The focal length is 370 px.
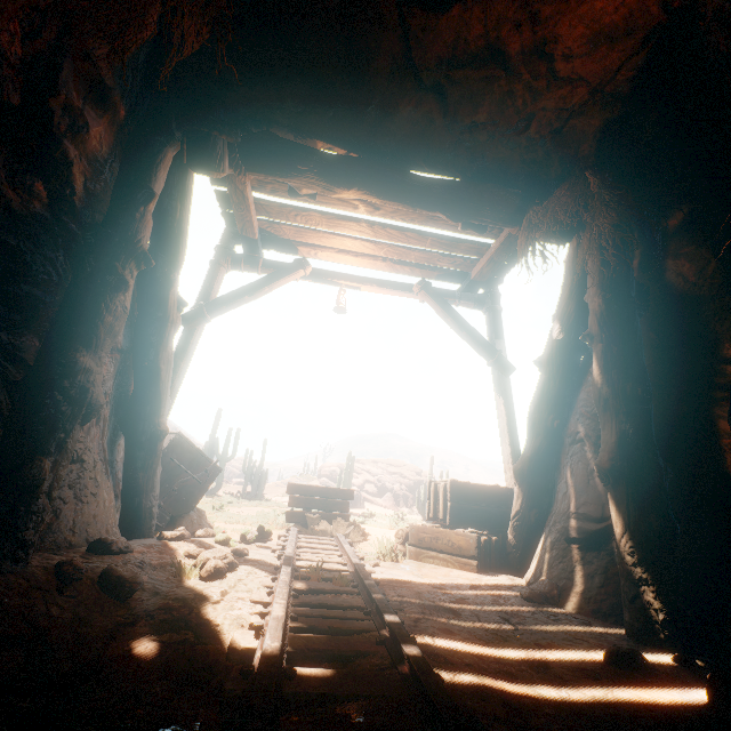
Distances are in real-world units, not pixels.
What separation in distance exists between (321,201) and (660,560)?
5.17 m

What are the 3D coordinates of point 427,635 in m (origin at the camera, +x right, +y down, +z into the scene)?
(0.41, 1.76, 2.38)

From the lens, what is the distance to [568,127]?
11.1ft

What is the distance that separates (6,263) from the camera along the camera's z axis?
7.98ft

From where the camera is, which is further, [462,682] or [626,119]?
[626,119]

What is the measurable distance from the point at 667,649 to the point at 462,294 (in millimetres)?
5113

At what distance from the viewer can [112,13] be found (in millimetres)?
2412

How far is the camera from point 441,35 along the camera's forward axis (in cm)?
284

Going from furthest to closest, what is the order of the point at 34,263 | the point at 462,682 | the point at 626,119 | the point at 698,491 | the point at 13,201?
the point at 626,119 > the point at 698,491 > the point at 34,263 > the point at 13,201 > the point at 462,682

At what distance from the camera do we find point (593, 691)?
1979 millimetres

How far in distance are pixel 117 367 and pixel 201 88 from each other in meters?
2.71

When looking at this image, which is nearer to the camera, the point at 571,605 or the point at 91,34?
the point at 91,34

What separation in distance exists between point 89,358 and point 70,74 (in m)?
1.87

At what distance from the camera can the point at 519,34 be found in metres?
2.82

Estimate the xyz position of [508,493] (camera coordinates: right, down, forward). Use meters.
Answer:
(2.10, 1.88, 5.34)

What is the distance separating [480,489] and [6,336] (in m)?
5.29

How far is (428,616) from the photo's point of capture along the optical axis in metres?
2.79

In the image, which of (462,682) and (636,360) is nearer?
(462,682)

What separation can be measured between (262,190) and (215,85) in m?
1.68

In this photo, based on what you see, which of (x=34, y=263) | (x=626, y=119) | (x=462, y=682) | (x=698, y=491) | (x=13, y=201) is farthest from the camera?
(x=626, y=119)

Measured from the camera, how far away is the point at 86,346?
8.84 feet

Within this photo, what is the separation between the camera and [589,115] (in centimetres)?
327

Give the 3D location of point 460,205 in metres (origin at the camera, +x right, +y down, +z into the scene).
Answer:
(1.06, -1.79, 4.07)
